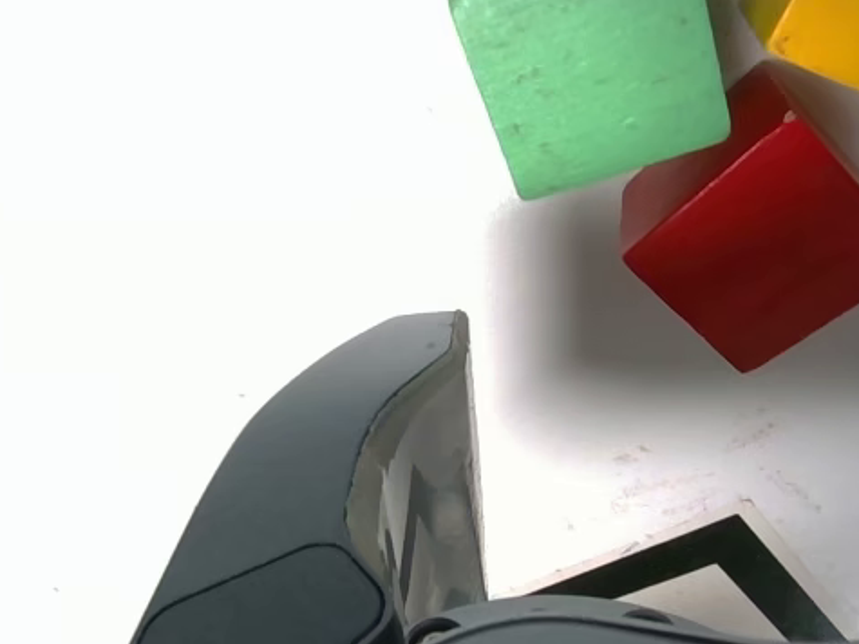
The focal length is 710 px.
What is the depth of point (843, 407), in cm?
19.8
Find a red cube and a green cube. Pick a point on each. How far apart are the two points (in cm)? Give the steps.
Red cube: pixel (758, 234), depth ≈ 13.2 cm
Green cube: pixel (588, 47), depth ≈ 12.0 cm
Difference across the image ≈ 4.5 cm
Depth difference = 13.2 - 12.0 = 1.2 cm
Total distance = √(difference across the image² + depth difference²) = √(4.5² + 1.2²) = 4.7 cm
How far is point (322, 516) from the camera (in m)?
0.079
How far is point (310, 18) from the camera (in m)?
0.163
